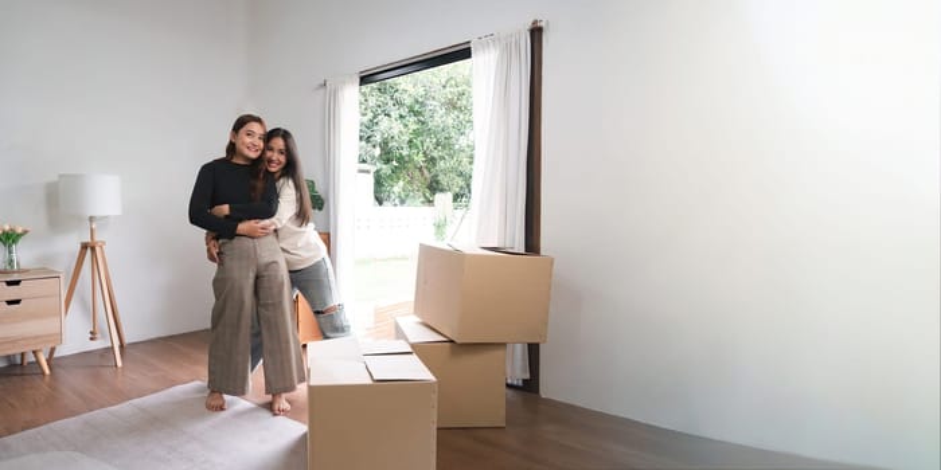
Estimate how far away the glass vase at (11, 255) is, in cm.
299.2
